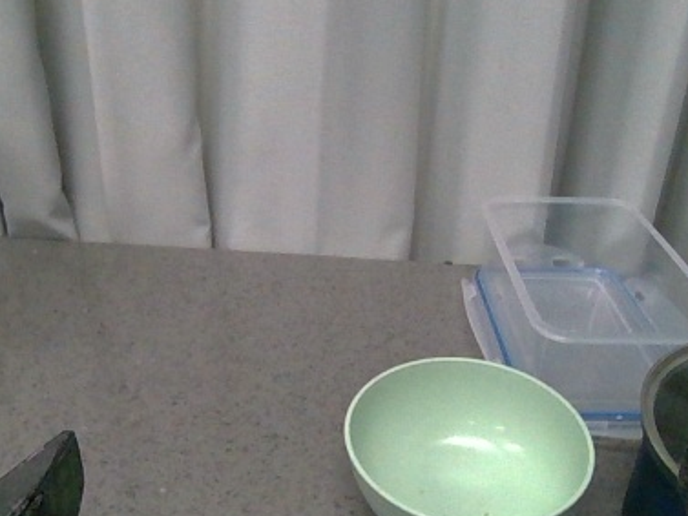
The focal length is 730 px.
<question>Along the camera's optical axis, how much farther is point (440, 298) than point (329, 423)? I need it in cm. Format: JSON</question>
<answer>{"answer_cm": 15.2}</answer>
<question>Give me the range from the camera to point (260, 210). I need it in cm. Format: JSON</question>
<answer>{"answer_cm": 67.7}</answer>
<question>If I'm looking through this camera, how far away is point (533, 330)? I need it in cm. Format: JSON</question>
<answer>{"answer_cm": 46.8}</answer>
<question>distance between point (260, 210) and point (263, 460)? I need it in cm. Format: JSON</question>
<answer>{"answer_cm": 28.4}</answer>
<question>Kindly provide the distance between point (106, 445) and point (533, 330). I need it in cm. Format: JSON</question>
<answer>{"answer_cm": 28.5}</answer>
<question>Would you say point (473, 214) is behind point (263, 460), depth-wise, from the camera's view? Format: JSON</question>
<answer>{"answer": true}</answer>
